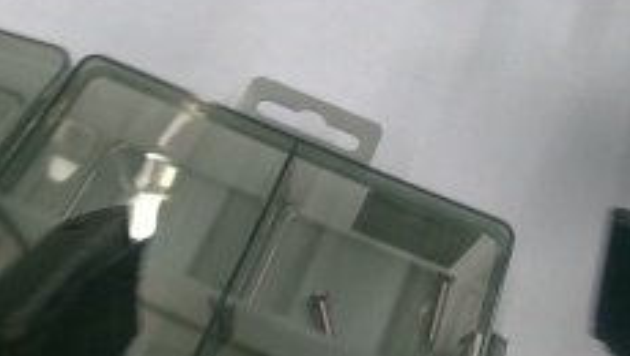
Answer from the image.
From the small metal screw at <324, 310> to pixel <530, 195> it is 89 mm.
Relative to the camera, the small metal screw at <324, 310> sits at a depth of 187 mm.
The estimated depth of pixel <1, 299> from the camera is 68 mm.
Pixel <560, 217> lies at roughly 214 mm from the camera.
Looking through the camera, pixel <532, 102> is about 237 mm away.
